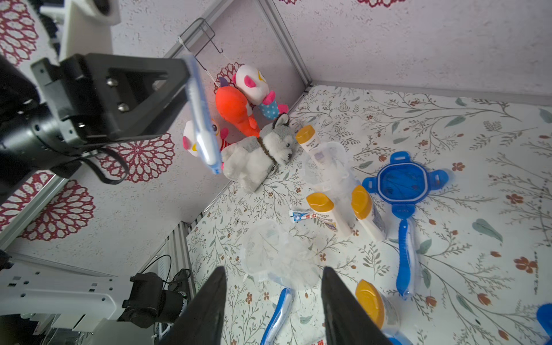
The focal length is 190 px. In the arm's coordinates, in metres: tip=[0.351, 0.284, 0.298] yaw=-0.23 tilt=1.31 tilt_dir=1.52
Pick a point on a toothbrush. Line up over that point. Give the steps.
Toothbrush: pixel (282, 310)
Spot straight below the gripper: (392, 342)
Error right in the image ≈ -0.165 m
Error up in the image ≈ 0.048 m
Image right, in the arm's axes = (cos(yaw), sin(yaw)) = (cos(-0.23), sin(-0.23)) = (0.974, -0.228)
Image up, in the arm's axes = (-sin(yaw), cos(yaw)) = (0.228, 0.974)
Move = error right · image right + error up · image up = -0.165 · (0.974, -0.228) + 0.048 · (0.228, 0.974) = (-0.150, 0.084) m
Goal = tip + move = (0.351, 0.284) + (-0.150, 0.084) = (0.201, 0.368) m
Distance to move = √((-0.150)² + 0.084²) = 0.172 m
Already lined up (within 0.02 m)? 0.172 ≥ 0.02, so no
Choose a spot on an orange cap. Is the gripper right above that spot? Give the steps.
Orange cap: pixel (361, 203)
Spot straight below the gripper: (392, 342)
Error right in the image ≈ 0.034 m (as if seen from straight overhead; perspective puts the point's pixel left of the landing spot)
Error up in the image ≈ 0.124 m
Image right, in the arm's axes = (cos(yaw), sin(yaw)) = (cos(-0.23), sin(-0.23)) = (0.974, -0.228)
Image up, in the arm's axes = (-sin(yaw), cos(yaw)) = (0.228, 0.974)
Move = error right · image right + error up · image up = 0.034 · (0.974, -0.228) + 0.124 · (0.228, 0.974) = (0.061, 0.113) m
Goal = tip + move = (0.351, 0.284) + (0.061, 0.113) = (0.412, 0.397) m
Distance to move = √(0.061² + 0.113²) = 0.128 m
Lined up (within 0.02 m)? 0.128 ≥ 0.02, so no
